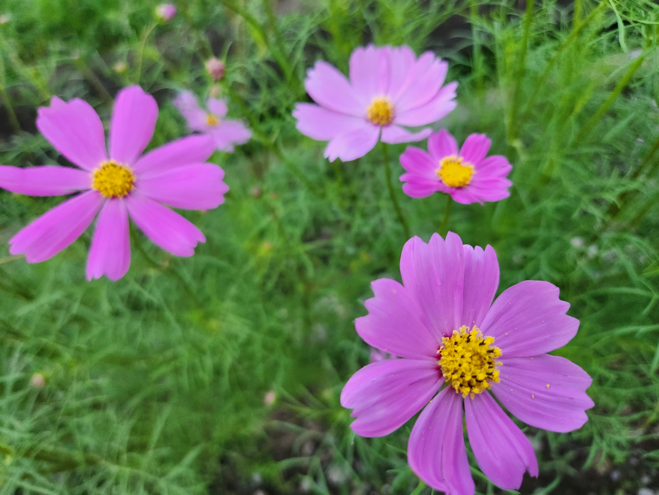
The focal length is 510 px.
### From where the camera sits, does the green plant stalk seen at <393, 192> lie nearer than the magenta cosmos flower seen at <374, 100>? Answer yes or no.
yes

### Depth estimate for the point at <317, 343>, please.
About 30.4cm from the camera.

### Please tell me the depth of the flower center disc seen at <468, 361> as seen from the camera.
The camera is 14.1cm from the flower center disc seen at <468, 361>.

